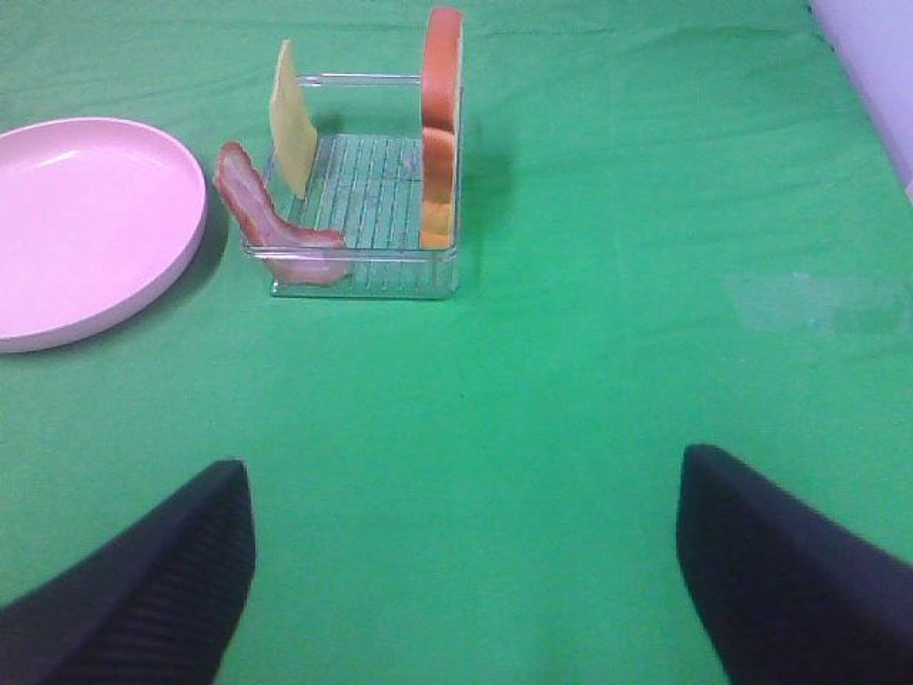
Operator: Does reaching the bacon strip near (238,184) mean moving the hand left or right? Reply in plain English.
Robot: Left, as far as I can tell.
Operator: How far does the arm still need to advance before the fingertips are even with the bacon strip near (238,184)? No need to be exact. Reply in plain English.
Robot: Still 332 millimetres.
